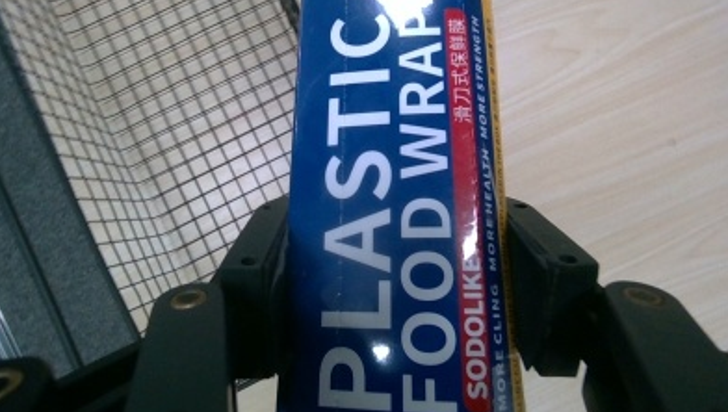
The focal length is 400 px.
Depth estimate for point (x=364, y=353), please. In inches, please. 3.1 inches from the camera.
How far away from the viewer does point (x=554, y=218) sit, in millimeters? That's 290 millimeters.
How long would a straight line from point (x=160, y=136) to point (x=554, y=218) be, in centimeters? Straight line: 28.3 centimeters.
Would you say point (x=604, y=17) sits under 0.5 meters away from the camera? yes
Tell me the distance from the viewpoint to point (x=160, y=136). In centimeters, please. Looks like 27.5 centimeters.
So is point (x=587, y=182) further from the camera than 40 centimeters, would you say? no
